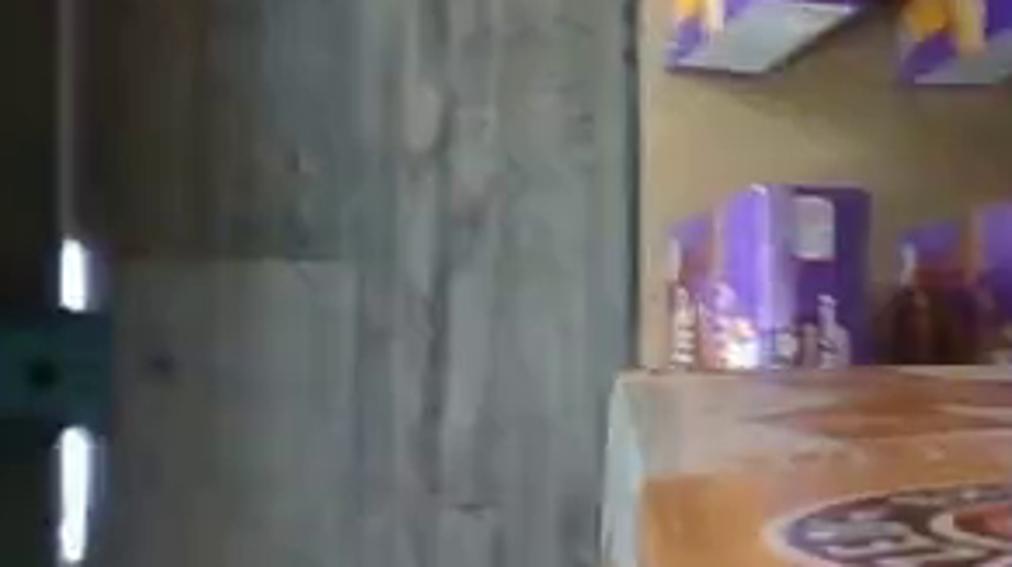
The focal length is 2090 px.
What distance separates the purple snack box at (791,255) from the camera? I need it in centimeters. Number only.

84.3

